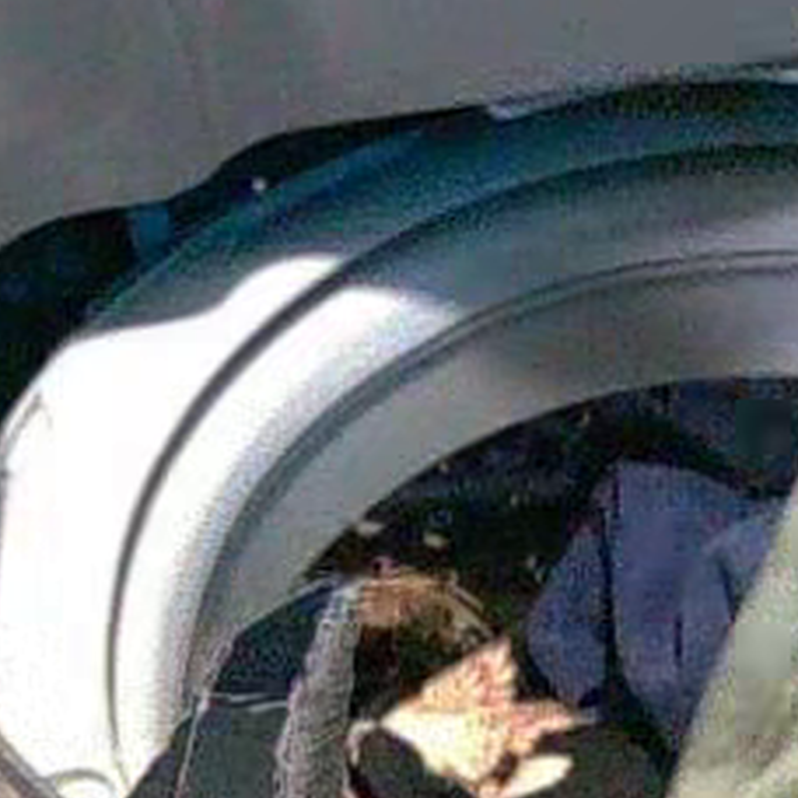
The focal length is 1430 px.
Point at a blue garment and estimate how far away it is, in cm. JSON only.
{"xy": [645, 593], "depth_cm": 52.2}
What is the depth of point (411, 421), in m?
0.483
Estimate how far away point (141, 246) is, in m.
0.407
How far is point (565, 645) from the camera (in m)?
0.581
